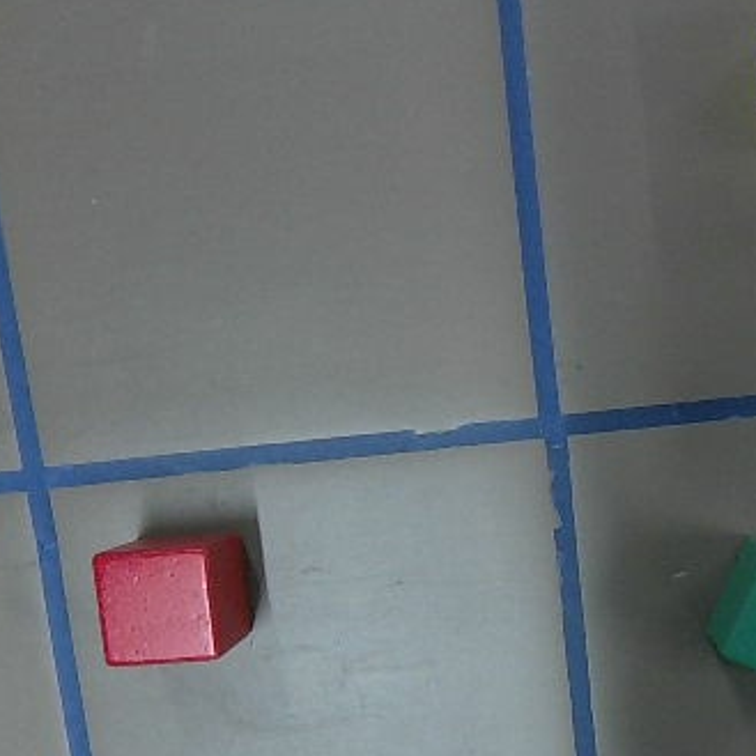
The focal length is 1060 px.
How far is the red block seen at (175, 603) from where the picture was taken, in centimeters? about 44.7 cm
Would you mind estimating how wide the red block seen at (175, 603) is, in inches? about 2.6 in
